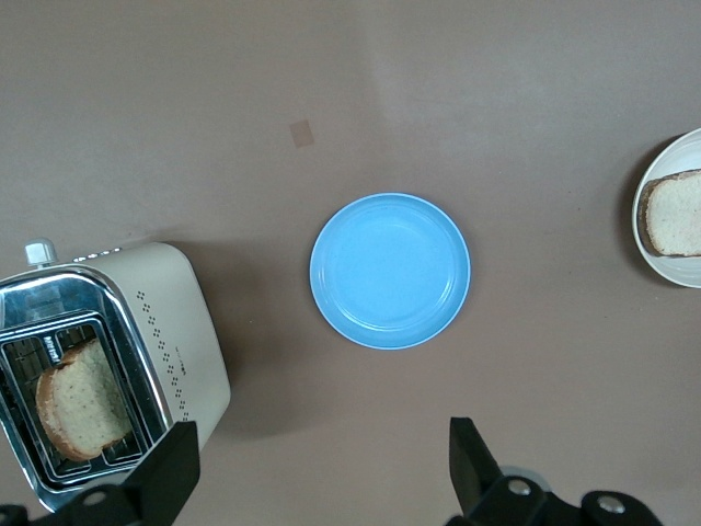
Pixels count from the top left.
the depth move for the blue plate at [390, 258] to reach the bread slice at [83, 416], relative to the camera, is closer
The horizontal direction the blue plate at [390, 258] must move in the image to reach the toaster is left.
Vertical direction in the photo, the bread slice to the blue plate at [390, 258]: up.
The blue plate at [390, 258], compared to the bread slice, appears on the right side in the image.
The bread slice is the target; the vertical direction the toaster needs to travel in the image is down.
